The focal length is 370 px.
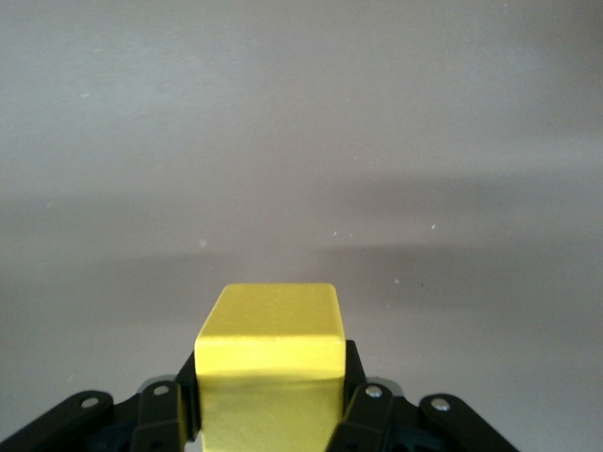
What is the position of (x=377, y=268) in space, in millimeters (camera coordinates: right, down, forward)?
(63, 35, 312)

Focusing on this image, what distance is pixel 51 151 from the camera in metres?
0.290

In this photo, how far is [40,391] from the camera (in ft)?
1.156

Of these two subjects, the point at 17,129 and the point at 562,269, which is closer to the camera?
the point at 17,129

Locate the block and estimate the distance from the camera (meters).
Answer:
[268, 349], 0.117 meters

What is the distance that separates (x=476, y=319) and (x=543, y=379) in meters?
0.094

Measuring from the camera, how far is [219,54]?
0.881ft

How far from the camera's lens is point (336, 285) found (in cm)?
31.7

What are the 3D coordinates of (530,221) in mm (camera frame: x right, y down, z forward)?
(187, -5, 298)

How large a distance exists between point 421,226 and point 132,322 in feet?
0.885

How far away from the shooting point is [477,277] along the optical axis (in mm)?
312

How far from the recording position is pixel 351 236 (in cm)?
30.4

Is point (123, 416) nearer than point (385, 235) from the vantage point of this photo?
Yes

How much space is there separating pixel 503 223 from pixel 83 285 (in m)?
0.365

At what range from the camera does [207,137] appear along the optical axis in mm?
285

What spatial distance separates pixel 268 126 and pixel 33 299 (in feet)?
0.864

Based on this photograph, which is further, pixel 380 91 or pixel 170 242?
pixel 170 242

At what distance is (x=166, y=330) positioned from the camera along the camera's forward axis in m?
0.332
